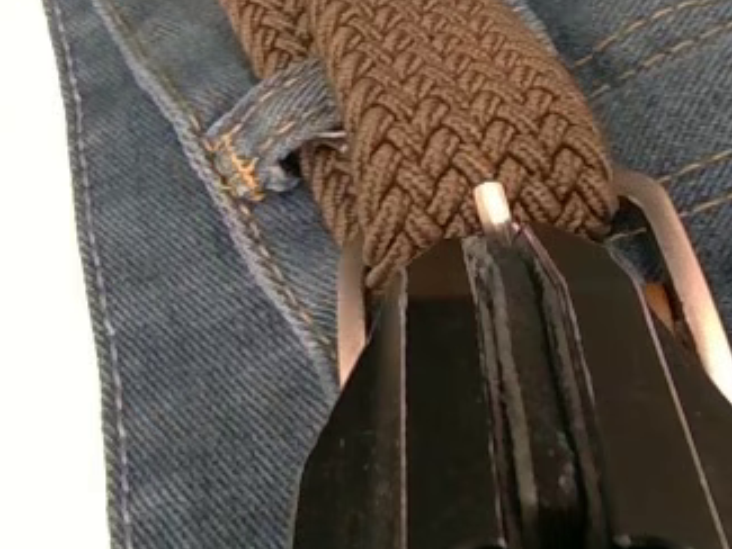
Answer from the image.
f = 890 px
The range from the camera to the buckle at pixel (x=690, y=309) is 87 millimeters.
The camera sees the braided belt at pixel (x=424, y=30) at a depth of 109 millimeters.
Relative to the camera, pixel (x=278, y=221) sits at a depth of 118 millimeters.
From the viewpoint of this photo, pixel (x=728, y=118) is 106 millimeters away.
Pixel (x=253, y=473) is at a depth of 108 millimeters.
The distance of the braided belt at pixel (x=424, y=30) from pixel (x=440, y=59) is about 6 millimeters.
